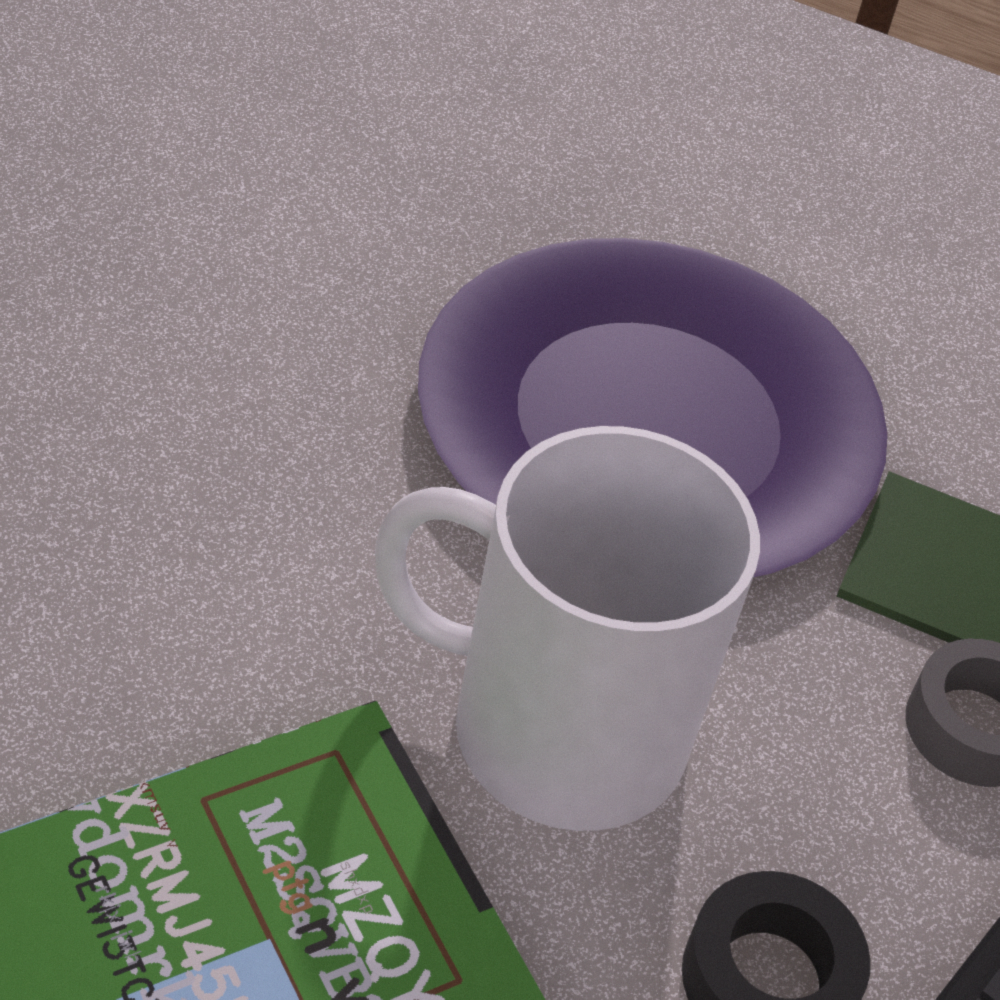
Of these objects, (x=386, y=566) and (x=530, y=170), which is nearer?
(x=386, y=566)

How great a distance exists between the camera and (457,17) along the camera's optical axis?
91.8cm

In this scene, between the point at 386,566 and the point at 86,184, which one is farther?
the point at 86,184

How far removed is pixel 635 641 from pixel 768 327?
0.262m

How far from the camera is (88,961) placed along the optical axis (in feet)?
1.882

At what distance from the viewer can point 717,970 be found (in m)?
0.590

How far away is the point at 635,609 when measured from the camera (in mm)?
666

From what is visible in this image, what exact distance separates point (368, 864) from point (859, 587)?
0.216m

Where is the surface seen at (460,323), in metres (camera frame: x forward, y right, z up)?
(0.766, -0.015, 0.068)

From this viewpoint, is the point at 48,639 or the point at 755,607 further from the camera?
the point at 755,607

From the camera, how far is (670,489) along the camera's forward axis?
2.034ft

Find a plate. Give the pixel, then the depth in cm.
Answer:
(661, 373), 77.5 cm

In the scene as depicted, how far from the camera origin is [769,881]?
0.612m

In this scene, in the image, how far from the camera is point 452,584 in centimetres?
69.8

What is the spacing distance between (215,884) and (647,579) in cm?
17.1

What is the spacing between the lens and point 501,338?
0.767 meters

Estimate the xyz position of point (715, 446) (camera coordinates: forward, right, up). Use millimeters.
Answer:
(752, 82, 20)

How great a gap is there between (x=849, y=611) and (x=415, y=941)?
214mm
